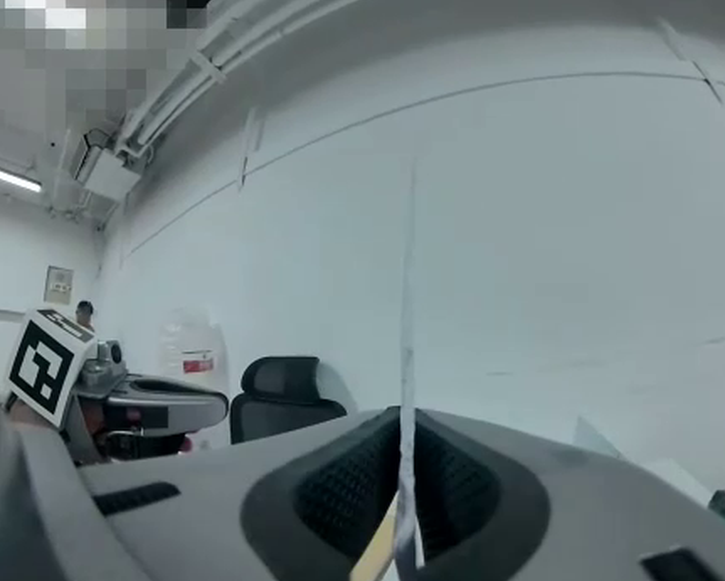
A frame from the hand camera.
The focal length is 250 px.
1. Could you check which is nearer to the camera, the point at (288, 204) or the point at (545, 149)?
point at (545, 149)
2. So how far away from us is the point at (318, 292) in this picture? (in meters) Leave out the unit.
1.04
3. How far off is the point at (190, 241) from the point at (545, 149)? (in meters) Leave out the unit.
2.12
4. Using depth, how far is the point at (288, 204) from the point at (318, 292)? (in meters) Leave out the unit.
0.49
5. Give the depth of the point at (190, 241) relative to the camera. (in meters) Leave out the unit.
1.67
6. Which one is closer to the lens, the point at (249, 137) or the point at (275, 248), in this image?
point at (275, 248)
